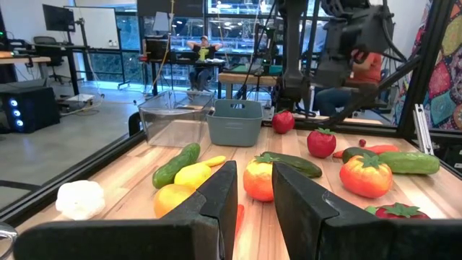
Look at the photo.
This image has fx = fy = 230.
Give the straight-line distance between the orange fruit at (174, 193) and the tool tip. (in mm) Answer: I estimate 233 mm.
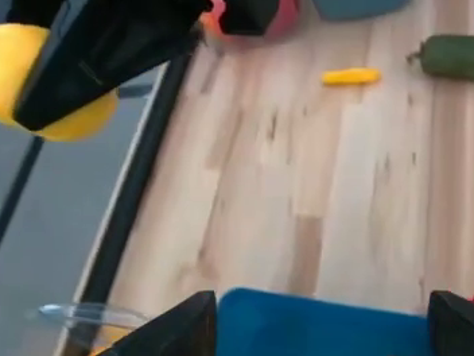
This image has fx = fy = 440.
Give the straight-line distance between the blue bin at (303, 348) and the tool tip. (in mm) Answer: I estimate 293 mm.
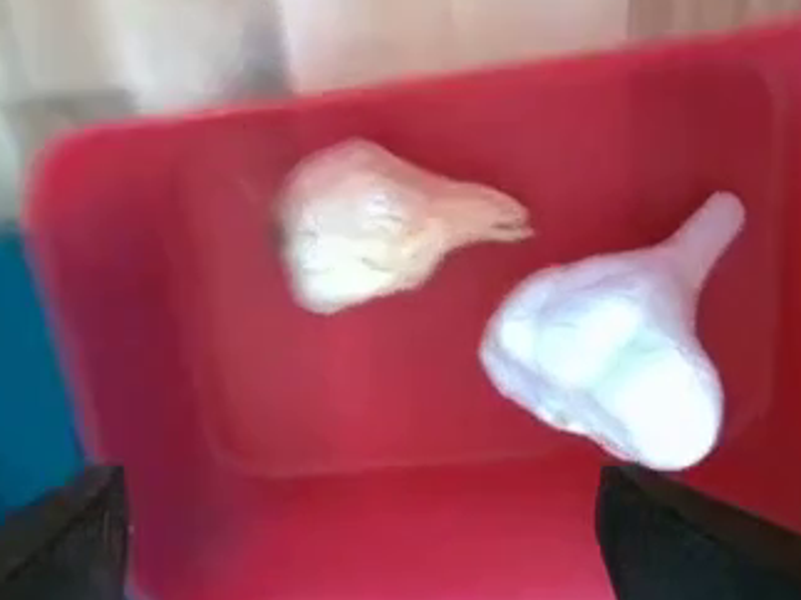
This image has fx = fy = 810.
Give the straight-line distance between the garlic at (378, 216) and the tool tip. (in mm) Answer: I estimate 94 mm.
